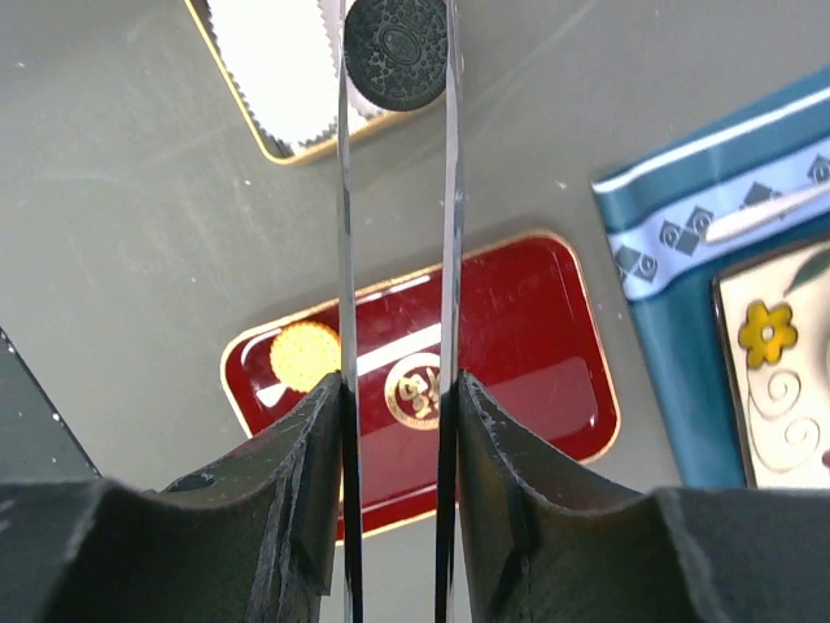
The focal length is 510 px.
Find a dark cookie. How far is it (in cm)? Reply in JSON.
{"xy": [393, 38], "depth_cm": 20.0}
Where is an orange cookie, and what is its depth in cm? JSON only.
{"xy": [306, 347], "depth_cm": 33.0}
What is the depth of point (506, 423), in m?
0.104
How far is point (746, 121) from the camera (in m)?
0.317
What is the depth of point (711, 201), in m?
0.329
